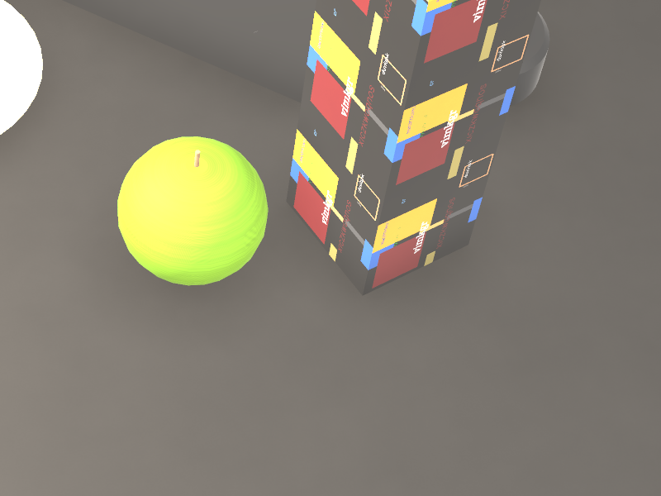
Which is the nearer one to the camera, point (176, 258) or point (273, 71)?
point (176, 258)

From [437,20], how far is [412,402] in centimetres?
21.1

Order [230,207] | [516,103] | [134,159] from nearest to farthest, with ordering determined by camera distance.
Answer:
[230,207], [134,159], [516,103]

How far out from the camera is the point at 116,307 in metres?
0.83

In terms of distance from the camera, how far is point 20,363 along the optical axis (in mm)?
806

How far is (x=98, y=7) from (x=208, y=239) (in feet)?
0.74

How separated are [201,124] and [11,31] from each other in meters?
0.12

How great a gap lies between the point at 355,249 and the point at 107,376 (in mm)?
144

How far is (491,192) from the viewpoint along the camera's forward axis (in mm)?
915

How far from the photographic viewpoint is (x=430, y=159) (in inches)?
31.24

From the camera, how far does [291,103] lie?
3.081 feet

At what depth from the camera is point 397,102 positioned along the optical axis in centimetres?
74.8

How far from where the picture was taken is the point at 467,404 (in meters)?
0.82

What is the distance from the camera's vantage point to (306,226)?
0.88 metres

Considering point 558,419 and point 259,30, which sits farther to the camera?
point 259,30

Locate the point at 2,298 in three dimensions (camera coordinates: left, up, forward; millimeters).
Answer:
(169, -26, 829)

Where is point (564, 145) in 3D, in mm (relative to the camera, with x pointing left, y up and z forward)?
(-137, 60, 944)

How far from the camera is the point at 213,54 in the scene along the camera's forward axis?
944 mm

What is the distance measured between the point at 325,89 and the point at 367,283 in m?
0.11

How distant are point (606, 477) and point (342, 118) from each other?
222mm

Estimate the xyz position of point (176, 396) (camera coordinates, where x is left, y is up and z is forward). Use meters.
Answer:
(0.077, -0.074, 0.805)

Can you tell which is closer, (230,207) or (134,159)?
(230,207)

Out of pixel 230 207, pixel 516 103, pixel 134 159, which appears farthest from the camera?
pixel 516 103
